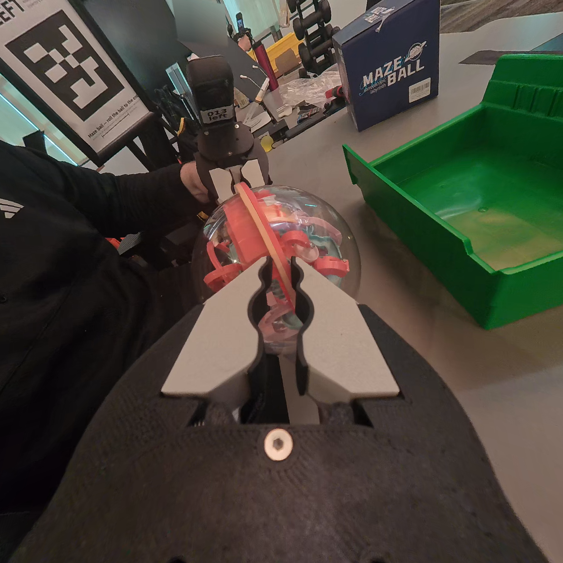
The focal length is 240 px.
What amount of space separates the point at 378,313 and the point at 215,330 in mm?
230

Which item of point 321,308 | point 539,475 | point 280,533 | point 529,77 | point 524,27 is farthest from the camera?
point 524,27

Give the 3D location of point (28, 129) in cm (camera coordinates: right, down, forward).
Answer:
(-406.9, -244.1, 379.2)

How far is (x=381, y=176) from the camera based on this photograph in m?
0.25

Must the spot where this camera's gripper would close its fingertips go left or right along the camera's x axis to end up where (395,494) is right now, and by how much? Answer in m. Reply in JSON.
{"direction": "right", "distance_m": 0.020}

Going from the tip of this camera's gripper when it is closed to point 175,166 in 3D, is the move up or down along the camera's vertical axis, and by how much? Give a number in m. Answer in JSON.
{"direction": "up", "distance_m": 0.193}

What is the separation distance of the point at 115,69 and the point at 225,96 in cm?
60.0

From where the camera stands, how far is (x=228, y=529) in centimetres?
3.9

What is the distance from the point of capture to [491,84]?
31.4cm

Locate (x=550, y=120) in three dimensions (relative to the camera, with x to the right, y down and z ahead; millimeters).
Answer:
(302, -180, 265)

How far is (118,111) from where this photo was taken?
0.62m

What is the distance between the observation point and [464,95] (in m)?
0.46

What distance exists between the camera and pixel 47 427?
241 millimetres

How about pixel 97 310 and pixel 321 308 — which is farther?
pixel 97 310

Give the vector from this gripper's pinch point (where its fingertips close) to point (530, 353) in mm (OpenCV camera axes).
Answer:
(201, 73, 38)

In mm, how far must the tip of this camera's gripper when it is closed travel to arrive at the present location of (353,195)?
329

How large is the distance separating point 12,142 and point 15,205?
5643mm

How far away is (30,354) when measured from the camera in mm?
235

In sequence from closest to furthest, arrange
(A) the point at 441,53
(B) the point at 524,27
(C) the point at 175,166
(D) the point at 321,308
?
(D) the point at 321,308
(C) the point at 175,166
(B) the point at 524,27
(A) the point at 441,53

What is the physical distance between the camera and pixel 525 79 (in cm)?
27.6

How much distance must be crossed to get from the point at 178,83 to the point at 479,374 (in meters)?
2.09

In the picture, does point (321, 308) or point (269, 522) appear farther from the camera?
point (321, 308)

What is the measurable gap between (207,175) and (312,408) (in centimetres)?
29.7

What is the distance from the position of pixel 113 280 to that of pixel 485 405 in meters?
0.44

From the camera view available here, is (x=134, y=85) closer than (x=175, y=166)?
No

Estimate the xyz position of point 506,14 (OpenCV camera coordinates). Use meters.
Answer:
(2.119, -2.514, 2.221)

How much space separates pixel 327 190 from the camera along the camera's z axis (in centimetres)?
46.9
